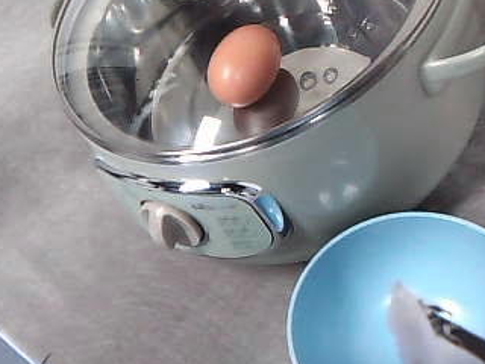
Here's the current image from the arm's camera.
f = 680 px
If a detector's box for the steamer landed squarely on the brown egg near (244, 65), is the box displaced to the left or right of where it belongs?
left

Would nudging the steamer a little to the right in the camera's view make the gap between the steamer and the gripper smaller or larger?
larger

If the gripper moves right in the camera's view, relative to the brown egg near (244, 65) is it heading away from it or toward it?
toward it

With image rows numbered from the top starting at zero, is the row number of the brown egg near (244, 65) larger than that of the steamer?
no

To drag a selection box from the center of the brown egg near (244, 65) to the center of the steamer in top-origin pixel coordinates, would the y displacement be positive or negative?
positive

